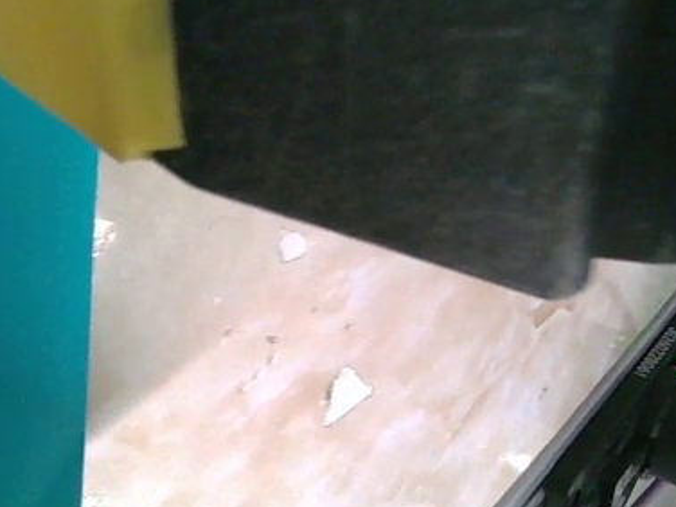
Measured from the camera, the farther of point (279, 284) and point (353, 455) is point (353, 455).
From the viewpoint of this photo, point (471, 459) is 8.5 inches away.
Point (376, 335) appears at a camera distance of 6.0 inches.
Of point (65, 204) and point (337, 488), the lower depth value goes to point (65, 204).
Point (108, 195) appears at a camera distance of 3.7 inches.
